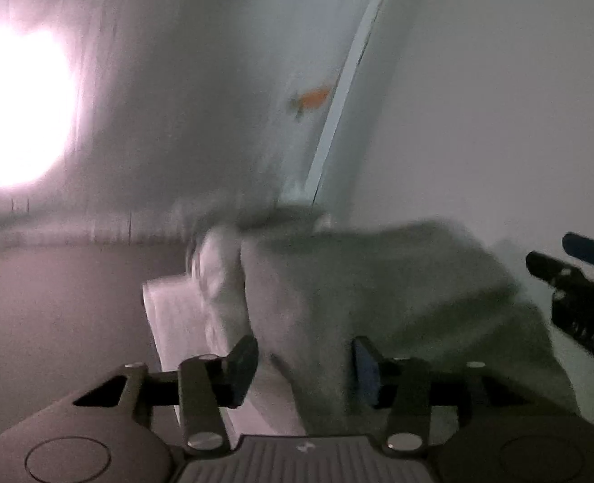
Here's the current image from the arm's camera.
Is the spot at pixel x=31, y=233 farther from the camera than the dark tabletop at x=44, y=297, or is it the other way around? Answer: The spot at pixel x=31, y=233.
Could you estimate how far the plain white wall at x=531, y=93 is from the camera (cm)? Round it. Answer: Approximately 25 cm.
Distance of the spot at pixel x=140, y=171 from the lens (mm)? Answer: Approximately 389 mm.
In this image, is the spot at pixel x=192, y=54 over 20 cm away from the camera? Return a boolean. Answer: True
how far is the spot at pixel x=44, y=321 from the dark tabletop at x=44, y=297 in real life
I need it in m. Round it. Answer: Approximately 0.04 m.
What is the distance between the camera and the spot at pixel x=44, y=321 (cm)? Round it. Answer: Approximately 27 cm.
